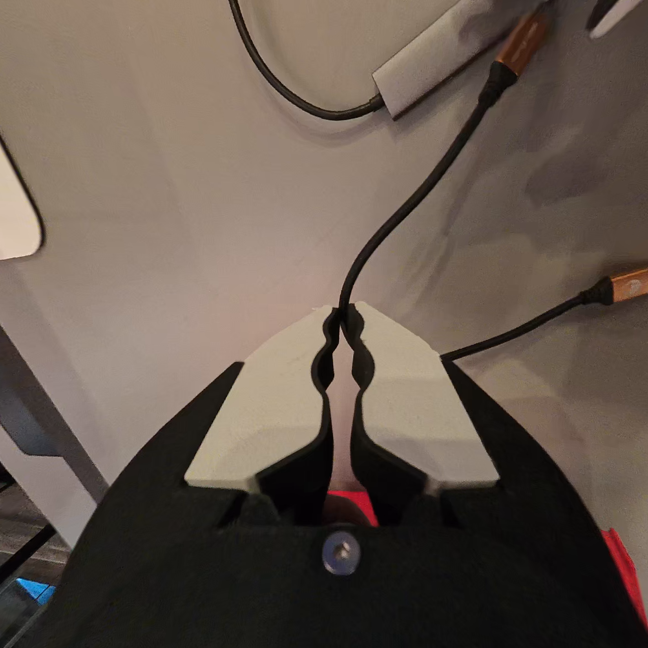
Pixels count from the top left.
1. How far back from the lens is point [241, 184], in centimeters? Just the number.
19.4
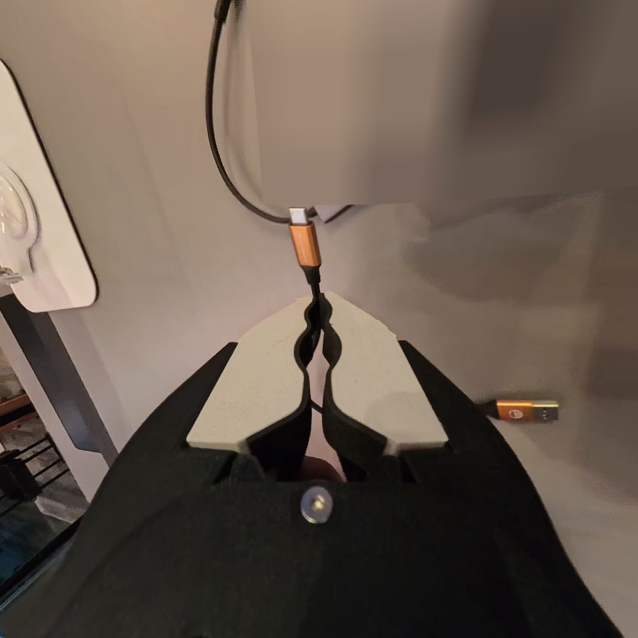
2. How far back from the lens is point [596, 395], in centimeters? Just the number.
15.3
